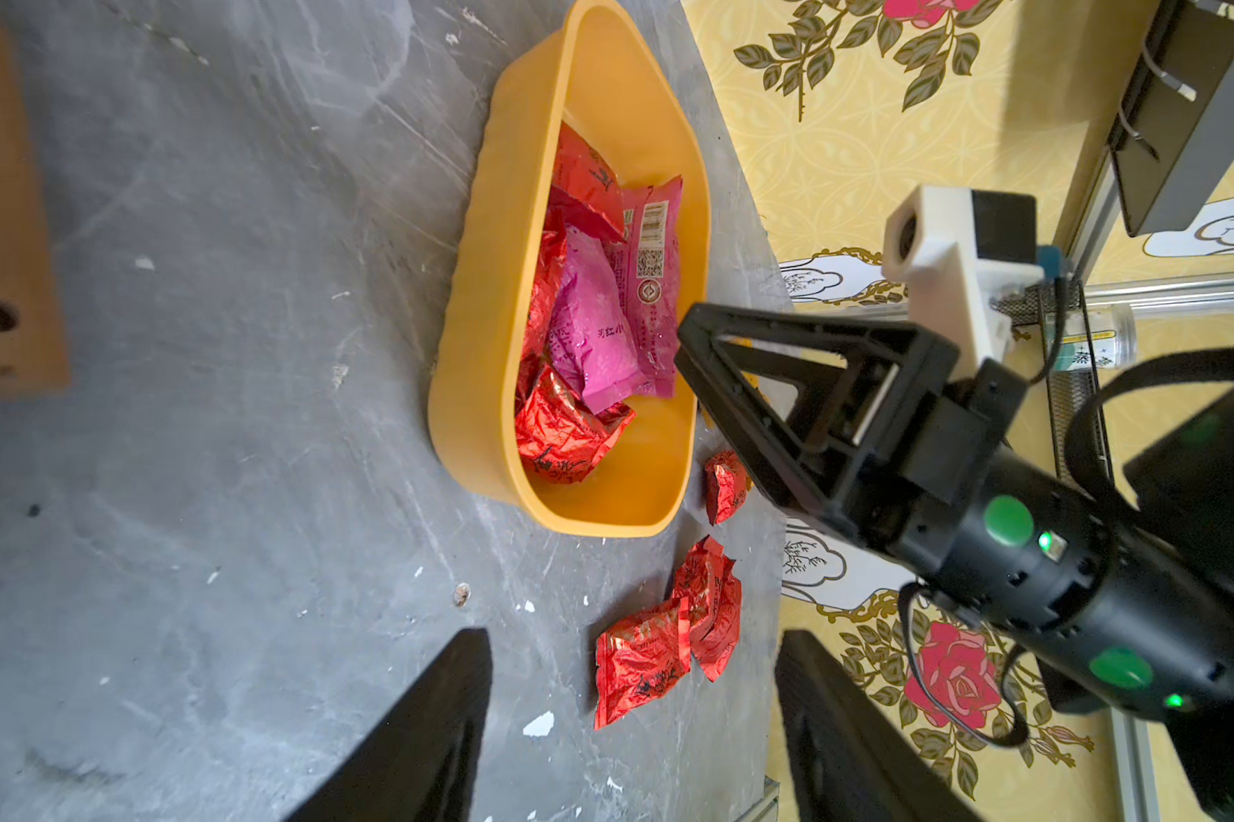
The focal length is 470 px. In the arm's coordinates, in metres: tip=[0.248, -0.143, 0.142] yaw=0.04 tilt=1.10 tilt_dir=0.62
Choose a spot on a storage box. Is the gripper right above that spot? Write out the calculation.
Storage box: at (475, 332)
Spot straight below the gripper: (295, 551)
Error right in the image ~ 0.047 m
Error up in the image ~ 0.077 m
Image right, in the arm's axes = (cos(yaw), sin(yaw)) = (cos(0.04), sin(0.04)) = (0.999, 0.040)
Image up, in the arm's axes = (-sin(yaw), cos(yaw)) = (-0.040, 0.999)
Move = error right * image right + error up * image up = 0.047 * (0.999, 0.040) + 0.077 * (-0.040, 0.999) = (0.044, 0.079) m
Goal = tip + move = (0.248, -0.143) + (0.044, 0.079) = (0.292, -0.064) m
Length of the move = sqrt(0.044**2 + 0.079**2) = 0.090 m
Lined up (within 0.02 m)? 0.090 >= 0.02, so no
